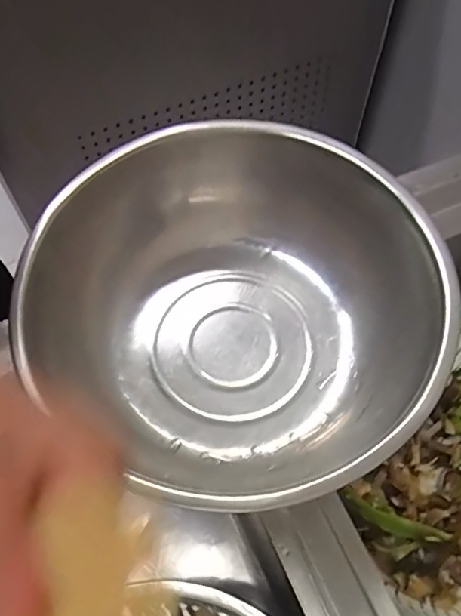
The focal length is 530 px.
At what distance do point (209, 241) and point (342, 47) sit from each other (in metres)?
0.780

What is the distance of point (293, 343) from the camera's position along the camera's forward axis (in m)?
0.375

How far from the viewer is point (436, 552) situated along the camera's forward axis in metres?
0.469

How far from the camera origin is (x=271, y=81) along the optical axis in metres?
1.036

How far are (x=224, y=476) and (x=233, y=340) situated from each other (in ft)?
0.426

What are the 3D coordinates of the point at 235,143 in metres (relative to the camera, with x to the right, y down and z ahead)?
(0.003, -0.109, 0.364)

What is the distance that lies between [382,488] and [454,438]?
0.305 feet

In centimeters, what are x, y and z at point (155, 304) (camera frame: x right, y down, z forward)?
(-5.6, -0.2, 39.0)

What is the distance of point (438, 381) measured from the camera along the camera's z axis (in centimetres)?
27.5

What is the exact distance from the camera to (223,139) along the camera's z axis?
36.1cm

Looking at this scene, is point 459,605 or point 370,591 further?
point 459,605

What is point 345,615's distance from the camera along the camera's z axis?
293mm

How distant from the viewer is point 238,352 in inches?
14.77

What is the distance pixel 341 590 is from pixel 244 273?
222 millimetres

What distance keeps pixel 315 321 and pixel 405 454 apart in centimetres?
22.4

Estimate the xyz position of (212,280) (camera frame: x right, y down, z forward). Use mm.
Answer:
(-14, -20, 400)

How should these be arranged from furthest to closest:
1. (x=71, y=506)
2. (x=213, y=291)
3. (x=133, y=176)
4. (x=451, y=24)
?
1. (x=451, y=24)
2. (x=213, y=291)
3. (x=133, y=176)
4. (x=71, y=506)

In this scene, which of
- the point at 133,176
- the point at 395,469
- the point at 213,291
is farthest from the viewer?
the point at 395,469

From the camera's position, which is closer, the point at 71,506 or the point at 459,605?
the point at 71,506

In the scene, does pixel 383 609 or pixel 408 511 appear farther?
pixel 408 511

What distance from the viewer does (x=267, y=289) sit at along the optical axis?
392 millimetres

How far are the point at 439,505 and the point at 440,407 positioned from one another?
0.100 meters

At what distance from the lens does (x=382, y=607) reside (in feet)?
0.973
